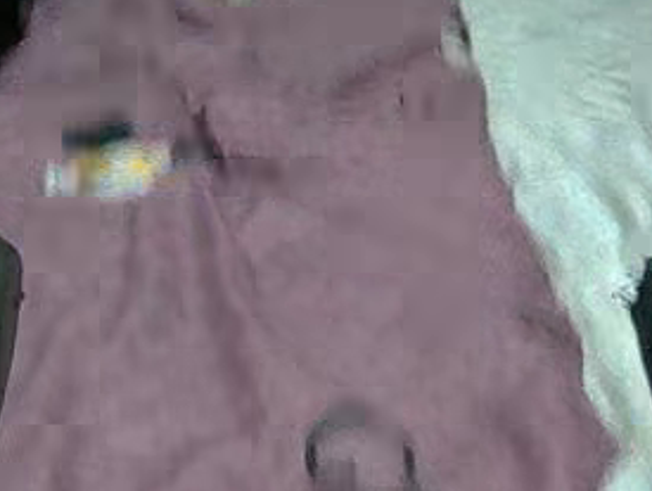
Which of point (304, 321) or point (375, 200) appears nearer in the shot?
point (304, 321)

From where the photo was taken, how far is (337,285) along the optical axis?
48.2cm

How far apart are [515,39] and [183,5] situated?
322 millimetres

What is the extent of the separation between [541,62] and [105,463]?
609 mm

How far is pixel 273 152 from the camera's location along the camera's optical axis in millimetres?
611

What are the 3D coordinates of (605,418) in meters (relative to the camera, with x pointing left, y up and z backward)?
(-0.119, -0.074, -0.426)

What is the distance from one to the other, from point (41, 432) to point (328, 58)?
0.469m

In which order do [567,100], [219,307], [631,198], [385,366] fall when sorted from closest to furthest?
[385,366]
[219,307]
[631,198]
[567,100]

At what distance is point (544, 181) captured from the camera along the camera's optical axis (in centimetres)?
64.3

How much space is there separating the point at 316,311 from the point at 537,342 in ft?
0.338

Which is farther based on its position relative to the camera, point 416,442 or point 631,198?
point 631,198

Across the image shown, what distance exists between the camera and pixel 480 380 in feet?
1.297

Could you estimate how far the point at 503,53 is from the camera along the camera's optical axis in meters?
0.882

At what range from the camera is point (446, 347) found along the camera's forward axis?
1.381 feet

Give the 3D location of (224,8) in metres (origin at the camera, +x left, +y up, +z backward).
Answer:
(0.101, 0.232, -0.934)

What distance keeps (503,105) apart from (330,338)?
38.7cm

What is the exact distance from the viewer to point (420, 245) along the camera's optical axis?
512mm

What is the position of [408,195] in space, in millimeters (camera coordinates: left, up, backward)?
(-47, 29, -559)

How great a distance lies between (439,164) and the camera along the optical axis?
0.598 meters

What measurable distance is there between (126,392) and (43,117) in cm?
38.9

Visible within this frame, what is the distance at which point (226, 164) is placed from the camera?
0.611 m

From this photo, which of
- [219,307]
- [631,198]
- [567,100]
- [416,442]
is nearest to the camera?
[416,442]

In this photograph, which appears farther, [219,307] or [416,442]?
[219,307]
